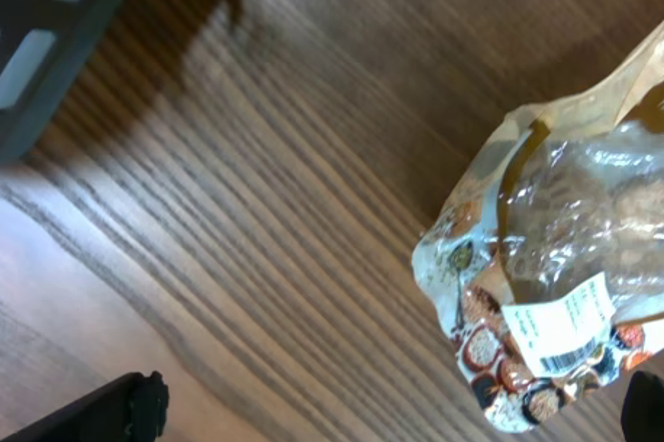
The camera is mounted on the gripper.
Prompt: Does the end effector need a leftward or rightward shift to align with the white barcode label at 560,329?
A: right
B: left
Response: A

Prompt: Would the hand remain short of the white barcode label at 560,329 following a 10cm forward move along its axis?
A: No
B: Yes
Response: A

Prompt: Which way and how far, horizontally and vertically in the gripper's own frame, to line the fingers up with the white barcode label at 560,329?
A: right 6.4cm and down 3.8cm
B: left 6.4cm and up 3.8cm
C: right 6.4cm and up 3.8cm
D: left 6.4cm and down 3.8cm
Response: A

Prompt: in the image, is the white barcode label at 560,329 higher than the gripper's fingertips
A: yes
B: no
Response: A

